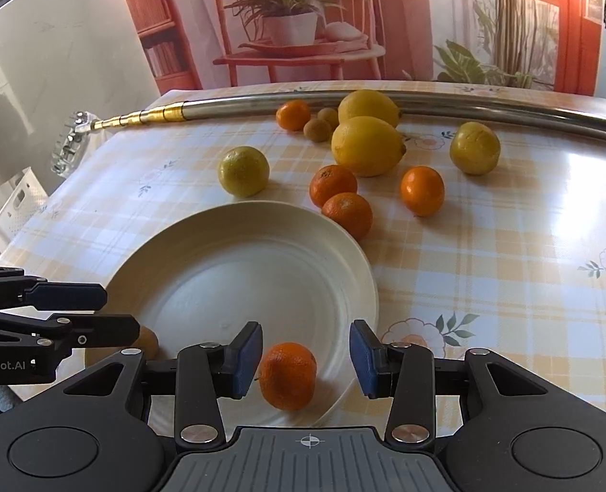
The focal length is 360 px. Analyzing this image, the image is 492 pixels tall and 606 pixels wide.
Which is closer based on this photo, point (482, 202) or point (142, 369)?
point (142, 369)

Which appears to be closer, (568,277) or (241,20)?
(568,277)

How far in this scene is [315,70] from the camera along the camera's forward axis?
0.819 meters

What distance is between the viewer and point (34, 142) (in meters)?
1.114

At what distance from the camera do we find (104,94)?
3.807 ft

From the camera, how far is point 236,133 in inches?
17.24

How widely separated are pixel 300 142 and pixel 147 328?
25.9 centimetres

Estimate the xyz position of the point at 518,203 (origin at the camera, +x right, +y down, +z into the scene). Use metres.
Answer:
(0.181, -0.036, 0.263)

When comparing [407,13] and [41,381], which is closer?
[41,381]

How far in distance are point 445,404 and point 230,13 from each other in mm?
943

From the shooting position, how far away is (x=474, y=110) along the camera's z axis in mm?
352

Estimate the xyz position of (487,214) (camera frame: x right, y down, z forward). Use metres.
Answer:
(0.148, -0.025, 0.262)

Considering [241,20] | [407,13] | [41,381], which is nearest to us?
[41,381]

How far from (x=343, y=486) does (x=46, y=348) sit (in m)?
0.142

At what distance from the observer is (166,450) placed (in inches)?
2.13

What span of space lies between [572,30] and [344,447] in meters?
0.832

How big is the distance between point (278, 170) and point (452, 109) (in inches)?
8.24

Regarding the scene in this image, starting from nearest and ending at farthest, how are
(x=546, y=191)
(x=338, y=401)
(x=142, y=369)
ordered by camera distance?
1. (x=142, y=369)
2. (x=338, y=401)
3. (x=546, y=191)

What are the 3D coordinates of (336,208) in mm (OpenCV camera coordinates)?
(24, -27, 256)

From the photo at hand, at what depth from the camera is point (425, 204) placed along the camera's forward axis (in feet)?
0.846

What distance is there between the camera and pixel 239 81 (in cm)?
92.7

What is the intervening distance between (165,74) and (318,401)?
1.102 meters

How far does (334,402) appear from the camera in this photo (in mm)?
165
